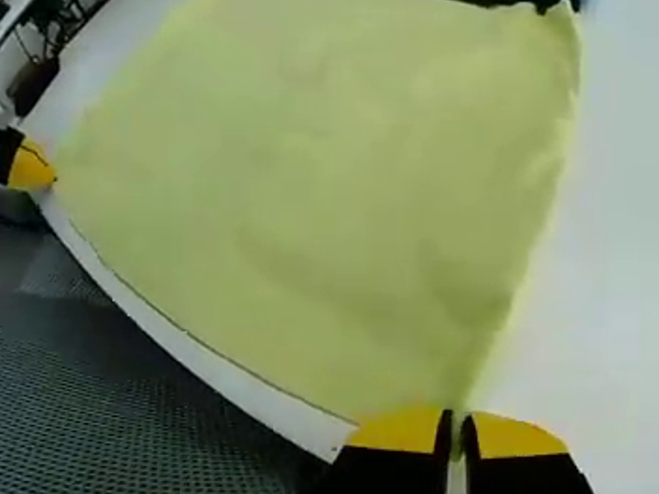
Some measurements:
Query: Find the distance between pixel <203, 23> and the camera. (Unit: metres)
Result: 0.293 m
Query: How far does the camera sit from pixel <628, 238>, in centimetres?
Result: 11.7 cm
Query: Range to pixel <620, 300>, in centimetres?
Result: 11.0 cm
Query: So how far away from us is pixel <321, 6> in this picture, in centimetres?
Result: 24.3 cm
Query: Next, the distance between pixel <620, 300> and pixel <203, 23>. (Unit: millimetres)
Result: 355 mm
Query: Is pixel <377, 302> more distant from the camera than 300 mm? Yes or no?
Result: no
